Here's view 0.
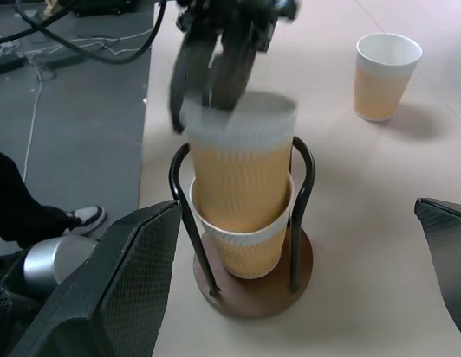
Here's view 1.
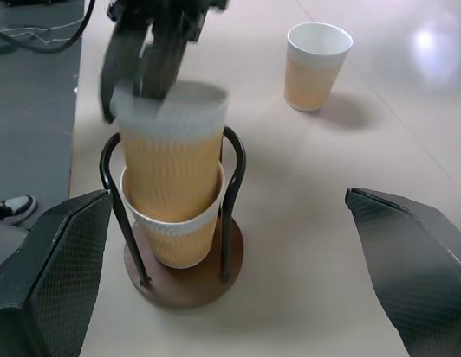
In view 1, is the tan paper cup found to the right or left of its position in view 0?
Left
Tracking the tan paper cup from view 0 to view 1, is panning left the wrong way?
No
